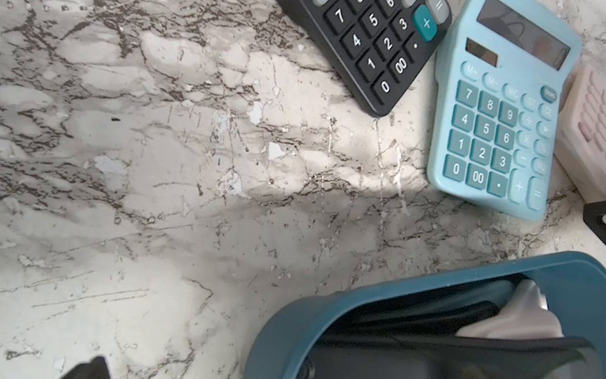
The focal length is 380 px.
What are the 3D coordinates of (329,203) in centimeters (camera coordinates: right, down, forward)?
(1.6, 0.8, 23.5)

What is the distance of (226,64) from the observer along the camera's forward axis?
0.697 feet

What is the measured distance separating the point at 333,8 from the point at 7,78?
0.564 ft

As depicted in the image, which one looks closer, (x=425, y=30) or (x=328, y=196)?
(x=328, y=196)

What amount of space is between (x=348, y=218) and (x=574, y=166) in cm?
22.3

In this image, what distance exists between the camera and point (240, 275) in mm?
204

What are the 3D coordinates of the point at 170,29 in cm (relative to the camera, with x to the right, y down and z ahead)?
(-7.2, -8.1, 19.9)

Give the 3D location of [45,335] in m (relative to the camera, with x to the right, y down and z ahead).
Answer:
(-0.110, 0.058, 0.160)

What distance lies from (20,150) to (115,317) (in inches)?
3.23

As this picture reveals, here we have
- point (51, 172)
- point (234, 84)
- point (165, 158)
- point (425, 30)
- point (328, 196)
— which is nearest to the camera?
point (51, 172)

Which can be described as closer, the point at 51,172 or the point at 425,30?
the point at 51,172

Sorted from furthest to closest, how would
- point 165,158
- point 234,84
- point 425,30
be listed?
point 425,30 > point 234,84 > point 165,158

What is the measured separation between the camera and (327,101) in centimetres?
24.3

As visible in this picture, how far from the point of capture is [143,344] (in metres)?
0.178

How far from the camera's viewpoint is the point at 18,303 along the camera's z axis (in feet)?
0.514

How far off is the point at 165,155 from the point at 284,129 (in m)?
0.071

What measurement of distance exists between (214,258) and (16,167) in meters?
0.098

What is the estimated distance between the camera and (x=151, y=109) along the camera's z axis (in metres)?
0.190

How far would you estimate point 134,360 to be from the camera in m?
0.176

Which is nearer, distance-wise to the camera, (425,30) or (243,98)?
(243,98)

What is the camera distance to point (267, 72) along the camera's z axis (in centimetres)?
22.5

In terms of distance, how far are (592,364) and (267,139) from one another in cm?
17.4

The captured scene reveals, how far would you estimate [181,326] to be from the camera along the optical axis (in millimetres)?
187
